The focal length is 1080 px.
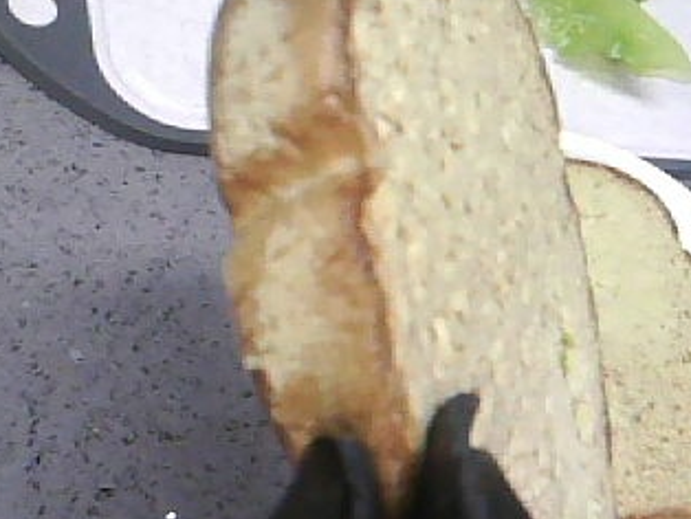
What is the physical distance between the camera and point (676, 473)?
335 millimetres

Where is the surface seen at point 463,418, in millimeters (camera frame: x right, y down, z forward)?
(13, 18, 123)

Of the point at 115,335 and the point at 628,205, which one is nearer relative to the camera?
the point at 115,335

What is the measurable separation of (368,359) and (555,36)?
357mm

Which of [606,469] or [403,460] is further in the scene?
[606,469]

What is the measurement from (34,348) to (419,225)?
20.7 cm

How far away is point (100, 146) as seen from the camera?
348mm

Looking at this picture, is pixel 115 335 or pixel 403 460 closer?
pixel 403 460

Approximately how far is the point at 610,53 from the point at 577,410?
304 mm

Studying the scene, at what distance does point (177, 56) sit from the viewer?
372 mm

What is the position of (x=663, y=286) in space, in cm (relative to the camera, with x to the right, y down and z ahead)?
(11.2, 1.0, 37.5)

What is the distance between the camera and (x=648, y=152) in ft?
1.456

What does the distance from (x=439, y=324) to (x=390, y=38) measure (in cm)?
3.3

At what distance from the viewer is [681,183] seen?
45.3 cm

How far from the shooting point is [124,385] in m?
0.312

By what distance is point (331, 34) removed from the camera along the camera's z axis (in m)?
0.116

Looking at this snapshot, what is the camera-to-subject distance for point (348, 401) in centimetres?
11.6
